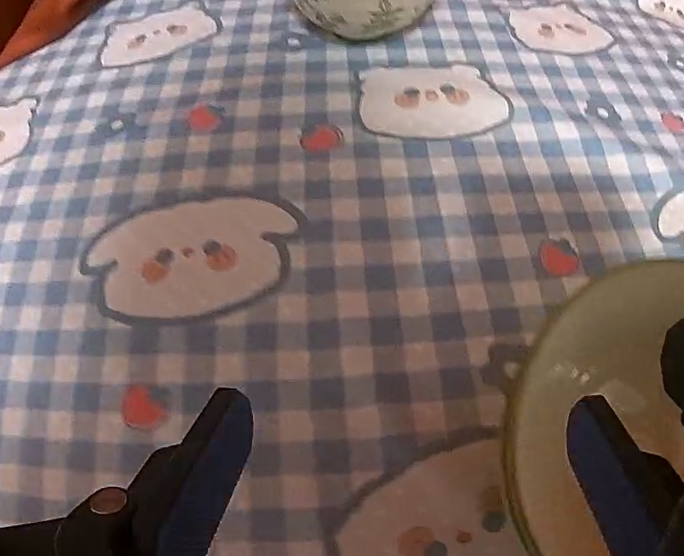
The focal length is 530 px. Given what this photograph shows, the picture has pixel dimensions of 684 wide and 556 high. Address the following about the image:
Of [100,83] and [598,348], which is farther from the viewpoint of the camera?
[100,83]

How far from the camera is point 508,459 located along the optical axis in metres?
0.137

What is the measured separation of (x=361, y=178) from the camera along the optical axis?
29.5 centimetres

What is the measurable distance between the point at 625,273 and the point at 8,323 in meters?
0.296

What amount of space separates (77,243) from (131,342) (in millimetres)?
76

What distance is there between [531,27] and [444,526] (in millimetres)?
383

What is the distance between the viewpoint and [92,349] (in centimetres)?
24.2

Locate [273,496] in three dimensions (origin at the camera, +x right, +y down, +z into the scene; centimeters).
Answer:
(-3.1, 9.2, 20.8)

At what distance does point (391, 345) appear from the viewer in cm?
24.3

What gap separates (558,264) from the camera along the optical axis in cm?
26.4

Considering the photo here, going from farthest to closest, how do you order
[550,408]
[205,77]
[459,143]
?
[205,77] → [459,143] → [550,408]

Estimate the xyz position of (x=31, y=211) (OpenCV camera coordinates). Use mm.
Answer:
(-198, -39, 288)

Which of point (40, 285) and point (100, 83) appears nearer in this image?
point (40, 285)

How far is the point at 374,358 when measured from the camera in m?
0.240

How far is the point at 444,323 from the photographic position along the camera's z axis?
0.814 feet

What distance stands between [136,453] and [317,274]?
0.407 ft

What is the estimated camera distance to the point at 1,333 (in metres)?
0.246

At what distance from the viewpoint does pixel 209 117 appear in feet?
1.053

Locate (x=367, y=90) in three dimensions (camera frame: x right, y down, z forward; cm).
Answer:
(1.5, -12.4, 33.1)

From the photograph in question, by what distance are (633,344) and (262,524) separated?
0.160 meters

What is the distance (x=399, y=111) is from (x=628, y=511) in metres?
0.293

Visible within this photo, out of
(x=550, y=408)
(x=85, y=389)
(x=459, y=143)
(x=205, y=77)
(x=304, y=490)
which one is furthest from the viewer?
(x=205, y=77)

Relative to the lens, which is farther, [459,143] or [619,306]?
[459,143]
